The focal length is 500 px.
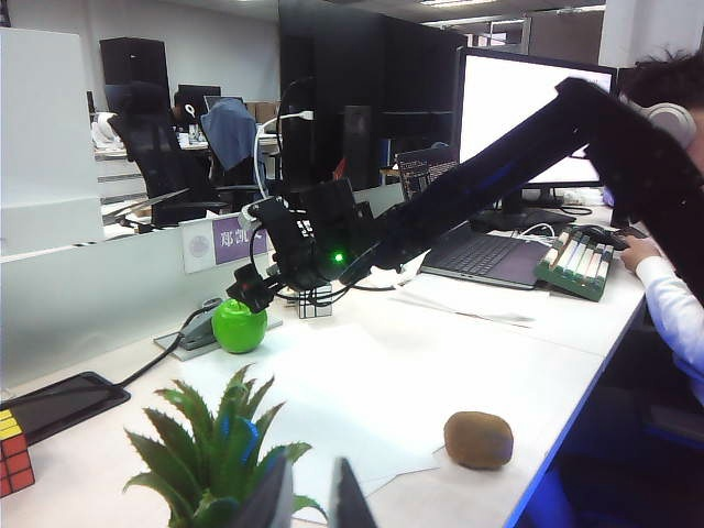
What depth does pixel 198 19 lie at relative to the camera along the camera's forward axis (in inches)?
227.82

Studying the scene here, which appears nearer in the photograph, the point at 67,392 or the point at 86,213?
the point at 67,392

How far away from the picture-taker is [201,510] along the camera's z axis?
0.22 meters

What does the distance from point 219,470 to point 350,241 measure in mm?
358

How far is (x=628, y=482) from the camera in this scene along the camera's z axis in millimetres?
905

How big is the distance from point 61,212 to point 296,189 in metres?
0.58

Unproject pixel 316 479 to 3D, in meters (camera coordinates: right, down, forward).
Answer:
(-0.044, 0.210, 0.493)

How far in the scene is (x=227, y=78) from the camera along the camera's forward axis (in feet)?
19.85

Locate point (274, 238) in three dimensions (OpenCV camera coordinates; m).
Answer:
(-0.110, -0.034, 0.632)

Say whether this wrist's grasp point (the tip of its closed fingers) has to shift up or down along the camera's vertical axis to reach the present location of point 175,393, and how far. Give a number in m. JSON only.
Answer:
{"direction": "down", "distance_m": 0.025}

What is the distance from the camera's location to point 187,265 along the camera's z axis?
82.6cm

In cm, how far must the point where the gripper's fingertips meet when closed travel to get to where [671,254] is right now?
40.8

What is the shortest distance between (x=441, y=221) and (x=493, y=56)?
1035 mm

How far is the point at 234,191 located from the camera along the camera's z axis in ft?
8.84

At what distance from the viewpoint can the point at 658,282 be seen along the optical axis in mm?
960

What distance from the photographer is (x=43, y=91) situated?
73.9 cm

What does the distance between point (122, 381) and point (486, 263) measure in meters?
0.77

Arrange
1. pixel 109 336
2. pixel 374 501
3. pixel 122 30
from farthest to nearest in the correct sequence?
pixel 122 30 → pixel 109 336 → pixel 374 501

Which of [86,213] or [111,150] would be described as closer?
[86,213]

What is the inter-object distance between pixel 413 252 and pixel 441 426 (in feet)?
0.67

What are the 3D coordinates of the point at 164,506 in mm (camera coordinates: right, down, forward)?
(-180, 221, 459)

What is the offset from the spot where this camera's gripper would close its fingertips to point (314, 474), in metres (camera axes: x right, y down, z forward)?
(-0.038, 0.170, 0.403)

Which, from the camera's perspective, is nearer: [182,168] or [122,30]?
[182,168]

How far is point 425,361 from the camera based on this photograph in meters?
0.72

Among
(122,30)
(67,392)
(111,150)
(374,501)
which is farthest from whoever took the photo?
(122,30)

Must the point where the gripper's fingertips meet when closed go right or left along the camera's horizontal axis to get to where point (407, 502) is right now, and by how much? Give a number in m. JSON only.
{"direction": "right", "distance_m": 0.052}

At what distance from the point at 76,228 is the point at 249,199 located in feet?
6.89
